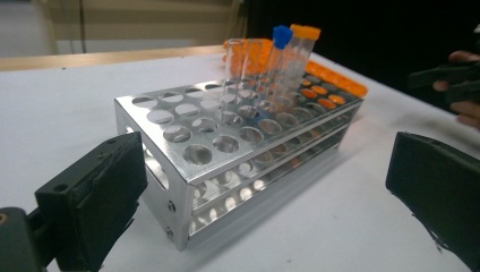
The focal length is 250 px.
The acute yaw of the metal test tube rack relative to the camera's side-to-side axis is 41 deg.
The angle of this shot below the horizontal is 35 deg.
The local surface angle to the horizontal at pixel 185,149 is 6 deg.
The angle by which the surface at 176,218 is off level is 90 deg.
